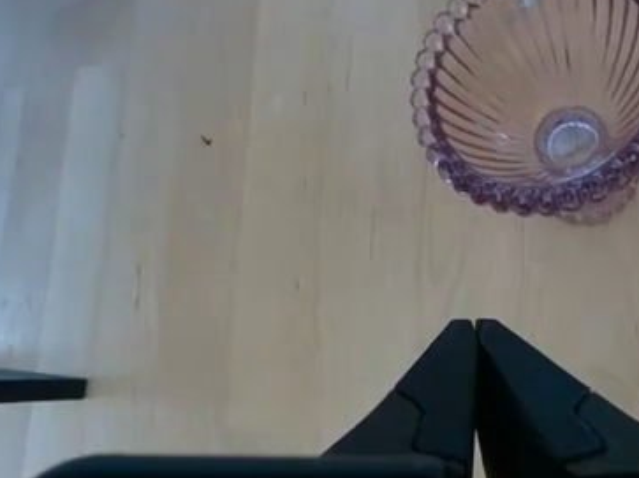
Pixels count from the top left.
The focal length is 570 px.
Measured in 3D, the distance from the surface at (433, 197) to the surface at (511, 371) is 16.9 cm.
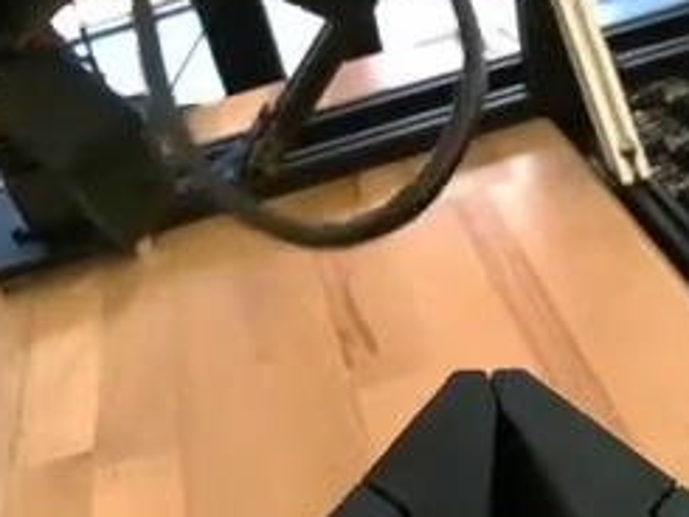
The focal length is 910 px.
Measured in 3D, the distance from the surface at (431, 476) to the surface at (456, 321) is 43.5 cm.
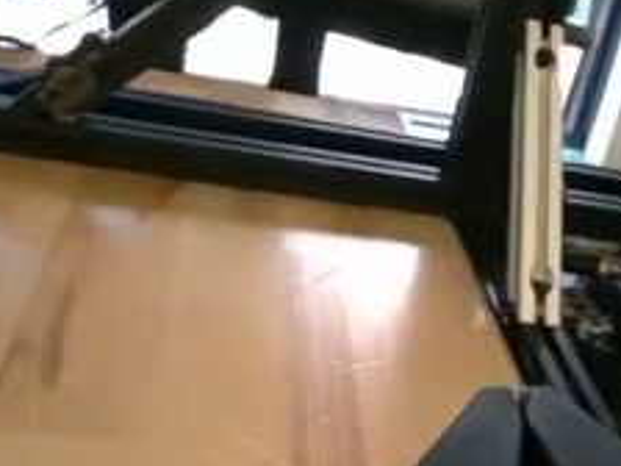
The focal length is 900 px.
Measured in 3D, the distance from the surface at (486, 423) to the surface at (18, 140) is 40.5 cm.
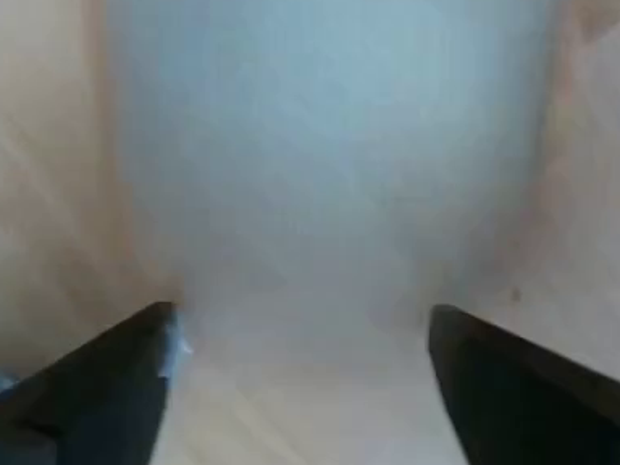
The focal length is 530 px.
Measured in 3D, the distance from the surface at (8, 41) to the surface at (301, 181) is 5.9 cm.
